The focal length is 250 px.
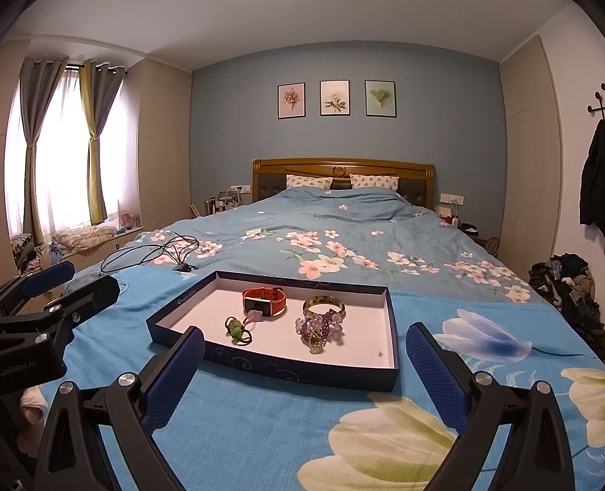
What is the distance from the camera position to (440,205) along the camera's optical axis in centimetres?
214.4

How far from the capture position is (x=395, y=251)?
37.62 inches

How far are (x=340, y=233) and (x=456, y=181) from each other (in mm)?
1741

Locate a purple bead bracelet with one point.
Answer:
[321,327]

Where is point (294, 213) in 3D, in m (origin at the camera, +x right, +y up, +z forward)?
(-0.044, 0.171, 1.344)

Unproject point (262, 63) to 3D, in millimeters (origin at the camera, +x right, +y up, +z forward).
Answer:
(-446, 2040, 2212)

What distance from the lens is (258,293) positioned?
39.0cm

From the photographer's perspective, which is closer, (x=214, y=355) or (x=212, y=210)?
(x=214, y=355)

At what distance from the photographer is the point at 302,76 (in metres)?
2.16

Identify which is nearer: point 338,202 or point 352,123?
point 338,202

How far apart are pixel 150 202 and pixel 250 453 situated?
8.899ft

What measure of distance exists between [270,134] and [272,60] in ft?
3.04

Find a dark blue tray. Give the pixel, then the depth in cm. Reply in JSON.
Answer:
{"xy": [270, 365], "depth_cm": 22.2}

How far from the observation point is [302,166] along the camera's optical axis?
2340 mm

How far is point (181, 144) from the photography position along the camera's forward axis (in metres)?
2.56

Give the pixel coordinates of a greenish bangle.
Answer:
(323, 305)

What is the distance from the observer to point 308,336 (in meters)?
0.29

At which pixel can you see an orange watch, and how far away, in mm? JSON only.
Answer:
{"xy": [264, 300], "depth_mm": 336}

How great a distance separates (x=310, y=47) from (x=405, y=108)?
1.21 metres

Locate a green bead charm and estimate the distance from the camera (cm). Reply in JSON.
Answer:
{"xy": [236, 331], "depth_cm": 28.5}

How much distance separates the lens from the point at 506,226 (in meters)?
1.89

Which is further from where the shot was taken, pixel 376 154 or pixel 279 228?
pixel 376 154
